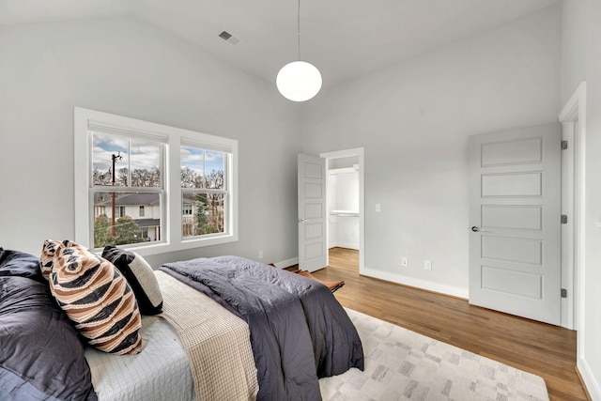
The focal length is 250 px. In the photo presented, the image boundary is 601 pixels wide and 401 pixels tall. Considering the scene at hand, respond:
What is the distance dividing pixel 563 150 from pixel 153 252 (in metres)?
4.39

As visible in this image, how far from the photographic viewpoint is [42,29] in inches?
86.7

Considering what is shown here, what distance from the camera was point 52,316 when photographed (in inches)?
36.3

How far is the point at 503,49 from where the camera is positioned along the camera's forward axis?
2777 mm

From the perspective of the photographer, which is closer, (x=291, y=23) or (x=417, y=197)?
(x=291, y=23)

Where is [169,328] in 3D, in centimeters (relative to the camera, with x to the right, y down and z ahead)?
(-68, 66, 130)

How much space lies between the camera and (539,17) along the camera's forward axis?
256 cm

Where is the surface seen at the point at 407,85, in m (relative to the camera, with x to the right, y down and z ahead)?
(1.48, -1.59, 3.49)

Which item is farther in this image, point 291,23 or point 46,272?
point 291,23

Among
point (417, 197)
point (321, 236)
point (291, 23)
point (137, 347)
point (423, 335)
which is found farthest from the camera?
point (321, 236)

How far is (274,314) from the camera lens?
57.4 inches

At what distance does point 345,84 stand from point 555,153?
2828mm

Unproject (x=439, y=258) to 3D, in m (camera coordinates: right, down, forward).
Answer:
(1.80, 0.76, 3.26)

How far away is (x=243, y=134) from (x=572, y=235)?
3.90 m

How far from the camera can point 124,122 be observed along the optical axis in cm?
264

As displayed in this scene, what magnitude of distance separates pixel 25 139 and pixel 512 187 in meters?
4.64

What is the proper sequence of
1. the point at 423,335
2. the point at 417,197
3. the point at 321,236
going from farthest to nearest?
the point at 321,236, the point at 417,197, the point at 423,335

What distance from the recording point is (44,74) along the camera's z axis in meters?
2.21

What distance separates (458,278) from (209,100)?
3958 millimetres

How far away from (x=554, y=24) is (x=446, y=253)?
8.53 ft

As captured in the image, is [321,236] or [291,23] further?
[321,236]

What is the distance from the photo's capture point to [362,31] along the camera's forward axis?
2873 mm

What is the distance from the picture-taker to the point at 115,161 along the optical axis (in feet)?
9.00
